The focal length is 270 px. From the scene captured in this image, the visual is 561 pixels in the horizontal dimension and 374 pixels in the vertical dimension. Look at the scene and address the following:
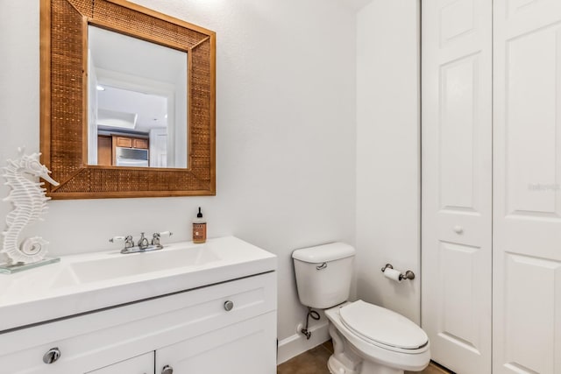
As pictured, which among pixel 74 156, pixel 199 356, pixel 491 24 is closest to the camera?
pixel 199 356

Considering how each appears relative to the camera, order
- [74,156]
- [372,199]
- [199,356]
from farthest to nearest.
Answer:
[372,199] → [74,156] → [199,356]

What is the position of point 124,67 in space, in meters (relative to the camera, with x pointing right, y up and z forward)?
(-0.72, 0.55, 1.23)

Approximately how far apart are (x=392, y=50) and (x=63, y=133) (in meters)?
1.93

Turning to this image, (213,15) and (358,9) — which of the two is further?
(358,9)

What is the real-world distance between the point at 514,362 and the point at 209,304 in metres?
1.53

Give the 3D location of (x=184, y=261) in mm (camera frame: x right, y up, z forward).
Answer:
(-443, -344, 1226)

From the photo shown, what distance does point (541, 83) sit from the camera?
1.24 m

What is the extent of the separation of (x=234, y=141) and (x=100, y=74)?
2.19ft

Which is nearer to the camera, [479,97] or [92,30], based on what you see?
[92,30]

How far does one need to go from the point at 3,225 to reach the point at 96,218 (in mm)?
286

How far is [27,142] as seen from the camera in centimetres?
102

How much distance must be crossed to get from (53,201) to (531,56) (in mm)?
2222

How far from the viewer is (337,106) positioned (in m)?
1.95

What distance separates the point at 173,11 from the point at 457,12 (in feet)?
5.12

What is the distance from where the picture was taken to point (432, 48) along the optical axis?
1.65 meters

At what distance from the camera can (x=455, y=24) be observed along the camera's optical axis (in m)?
1.54

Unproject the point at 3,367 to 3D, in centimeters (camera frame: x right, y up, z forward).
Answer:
(-68, -44, 65)

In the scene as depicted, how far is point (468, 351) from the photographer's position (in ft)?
4.83

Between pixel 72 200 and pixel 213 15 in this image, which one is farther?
pixel 213 15

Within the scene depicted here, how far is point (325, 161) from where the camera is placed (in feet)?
6.18

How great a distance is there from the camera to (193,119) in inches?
53.2

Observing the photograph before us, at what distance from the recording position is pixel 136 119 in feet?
4.07
